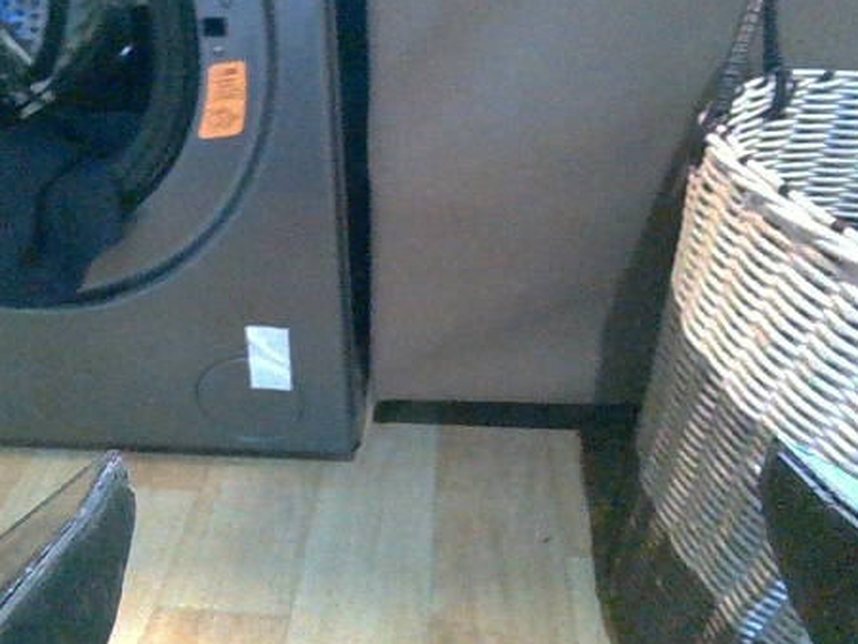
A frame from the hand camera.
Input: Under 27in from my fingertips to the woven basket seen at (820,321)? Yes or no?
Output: Yes
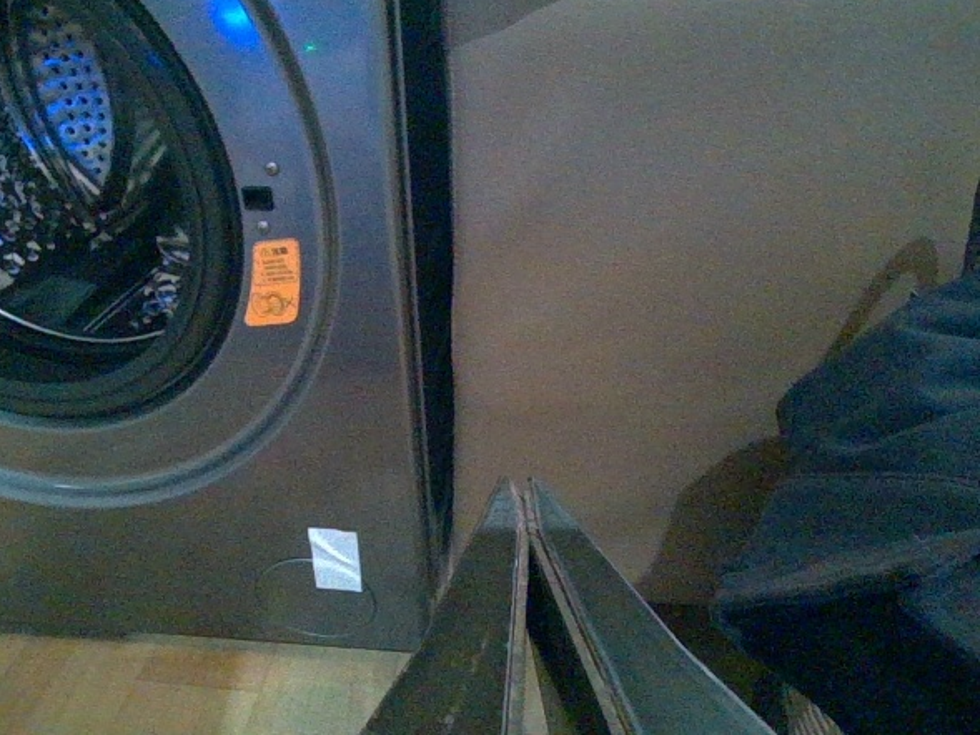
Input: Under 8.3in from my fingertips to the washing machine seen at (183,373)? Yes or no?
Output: No
